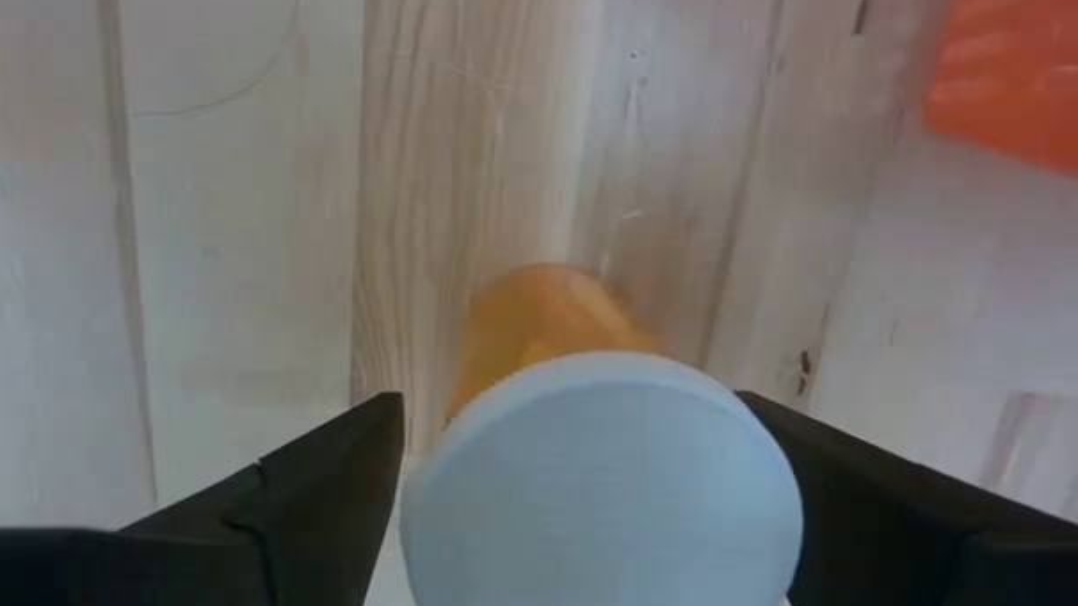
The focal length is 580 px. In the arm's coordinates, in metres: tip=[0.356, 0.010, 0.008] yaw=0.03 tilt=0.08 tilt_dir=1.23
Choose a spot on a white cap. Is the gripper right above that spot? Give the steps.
White cap: at (602, 503)
Going straight down, the gripper lands at: (567, 412)
Error right in the image ≈ -0.003 m
Error up in the image ≈ 0.012 m, after correcting for the viewing angle (in raw pixels, the point is below the landing spot)
Image right, in the arm's axes = (cos(yaw), sin(yaw)) = (cos(0.03), sin(0.03)) = (1.000, 0.030)
Image up, in the arm's axes = (-sin(yaw), cos(yaw)) = (-0.030, 1.000)
Move = error right × image right + error up × image up = -0.003 × (1.000, 0.030) + 0.012 × (-0.030, 1.000) = (-0.003, 0.012) m
Goal = tip + move = (0.356, 0.010) + (-0.003, 0.012) = (0.353, 0.022) m
Length of the move = √((-0.003)² + 0.012²) = 0.012 m
Lined up (within 0.02 m)? 0.012 < 0.02, so yes
